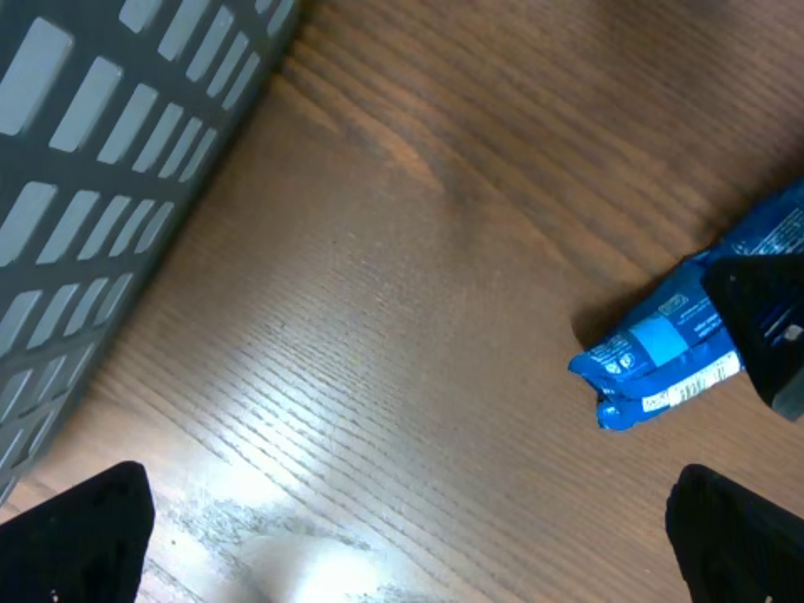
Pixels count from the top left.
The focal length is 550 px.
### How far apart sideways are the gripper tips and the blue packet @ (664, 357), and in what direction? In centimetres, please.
right 12 centimetres

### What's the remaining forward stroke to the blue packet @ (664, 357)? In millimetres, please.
142 millimetres

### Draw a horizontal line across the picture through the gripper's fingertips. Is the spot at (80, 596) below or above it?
below

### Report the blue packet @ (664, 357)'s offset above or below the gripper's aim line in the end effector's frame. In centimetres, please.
down 6 centimetres

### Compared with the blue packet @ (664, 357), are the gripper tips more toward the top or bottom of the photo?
bottom

